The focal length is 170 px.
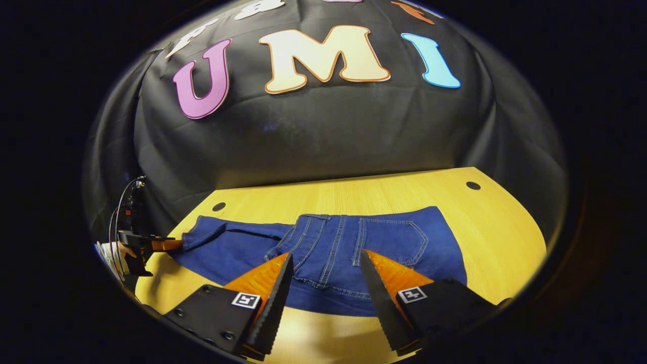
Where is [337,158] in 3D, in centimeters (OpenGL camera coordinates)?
(4.5, 10.1, -52.7)

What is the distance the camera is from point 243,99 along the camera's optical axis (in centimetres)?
38.9

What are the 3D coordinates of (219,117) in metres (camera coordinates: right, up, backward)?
(-0.353, 0.264, -0.414)

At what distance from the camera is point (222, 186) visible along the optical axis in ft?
1.966

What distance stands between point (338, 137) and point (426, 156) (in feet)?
1.079

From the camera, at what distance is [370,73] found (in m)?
0.354

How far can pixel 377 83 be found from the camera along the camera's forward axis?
37.3 cm

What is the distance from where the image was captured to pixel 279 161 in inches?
20.95

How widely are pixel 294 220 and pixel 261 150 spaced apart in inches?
11.40

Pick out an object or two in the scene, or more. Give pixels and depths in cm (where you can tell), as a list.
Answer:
- yellow wooden tabletop (495, 222)
- jeans (349, 253): 24.6 cm

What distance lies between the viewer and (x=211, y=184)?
590mm

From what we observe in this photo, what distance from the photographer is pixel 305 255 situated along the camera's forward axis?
0.843ft

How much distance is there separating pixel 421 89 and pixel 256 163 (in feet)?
2.102

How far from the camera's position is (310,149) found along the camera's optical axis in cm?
50.7

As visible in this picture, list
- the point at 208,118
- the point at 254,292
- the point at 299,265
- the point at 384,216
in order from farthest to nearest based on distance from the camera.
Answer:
the point at 208,118 > the point at 384,216 > the point at 299,265 > the point at 254,292

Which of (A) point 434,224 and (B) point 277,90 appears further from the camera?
(B) point 277,90

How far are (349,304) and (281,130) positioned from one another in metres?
0.514

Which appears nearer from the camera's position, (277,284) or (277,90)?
(277,284)
